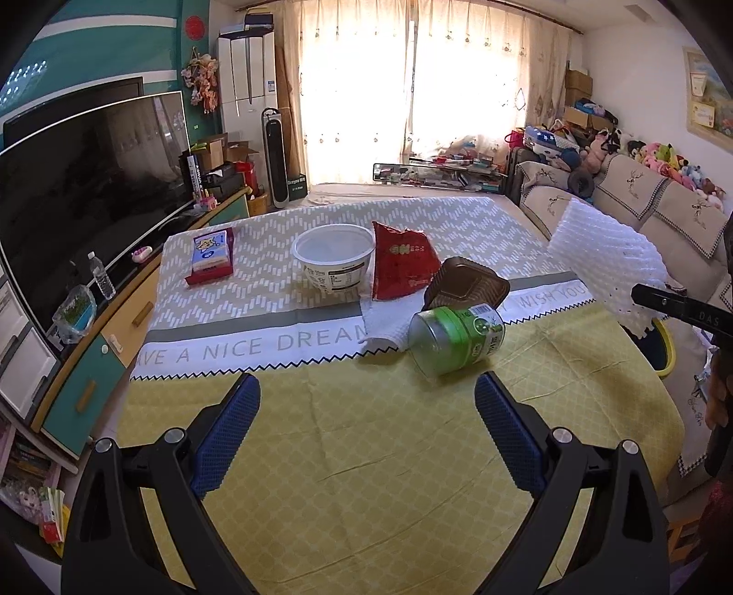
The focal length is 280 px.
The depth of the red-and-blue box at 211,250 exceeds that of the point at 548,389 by 0.135 m.
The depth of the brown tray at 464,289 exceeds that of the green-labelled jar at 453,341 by 0.031 m.
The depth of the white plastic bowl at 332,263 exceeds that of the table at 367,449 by 0.092 m.
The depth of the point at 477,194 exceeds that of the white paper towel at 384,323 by 1.956 m.
